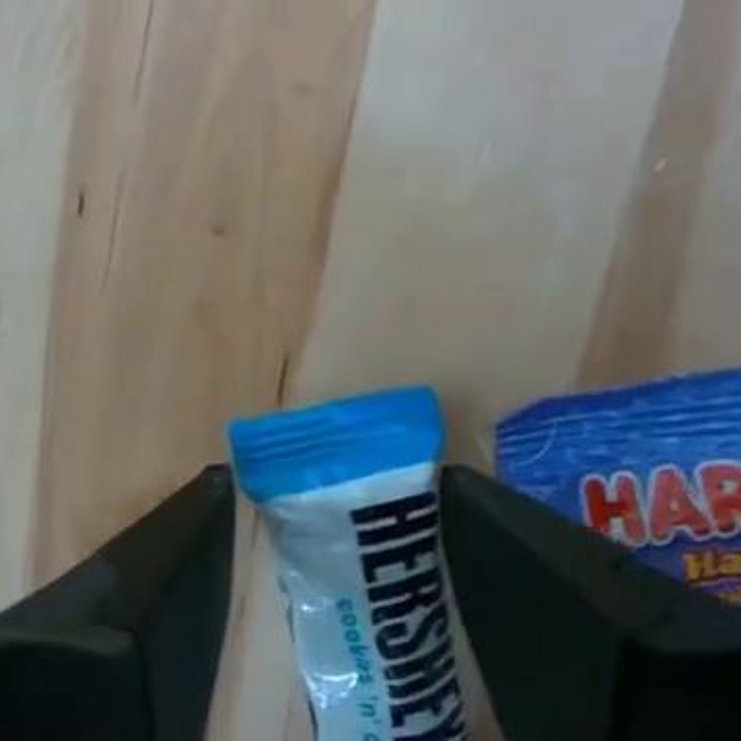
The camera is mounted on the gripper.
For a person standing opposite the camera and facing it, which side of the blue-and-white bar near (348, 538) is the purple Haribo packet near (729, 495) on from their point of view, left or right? left
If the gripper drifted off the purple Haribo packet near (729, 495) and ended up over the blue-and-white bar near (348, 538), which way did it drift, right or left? left
